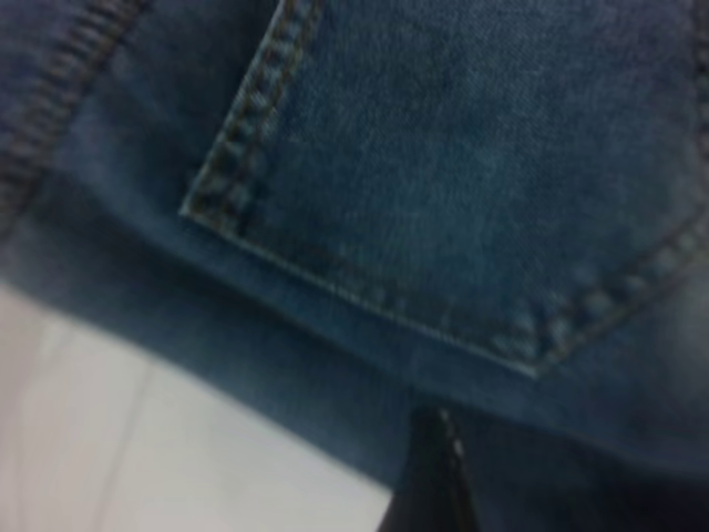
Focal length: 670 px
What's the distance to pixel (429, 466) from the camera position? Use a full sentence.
The distance between the lens and pixel (429, 466) is 10.1 centimetres.
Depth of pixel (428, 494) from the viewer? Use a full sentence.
From the viewpoint of this photo, pixel (428, 494) is 9.3 centimetres away.
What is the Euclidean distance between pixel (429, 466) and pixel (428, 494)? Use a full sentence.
The actual distance between pixel (429, 466) and pixel (428, 494) is close to 0.8 centimetres.
